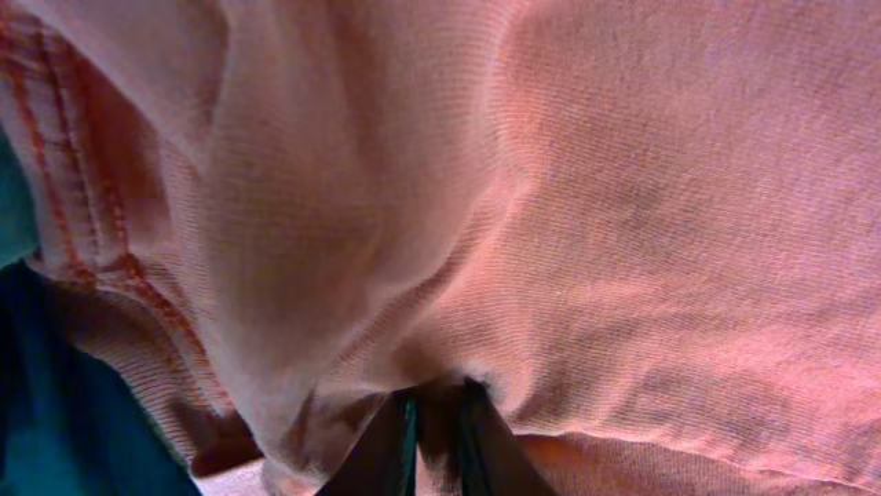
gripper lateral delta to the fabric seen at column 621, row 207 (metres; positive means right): +0.03
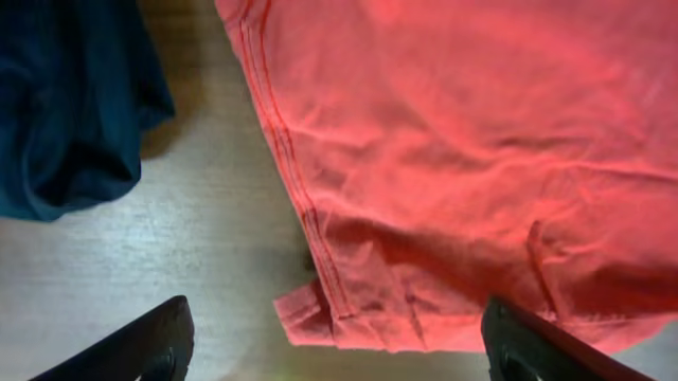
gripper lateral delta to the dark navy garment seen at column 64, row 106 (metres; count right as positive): -0.11
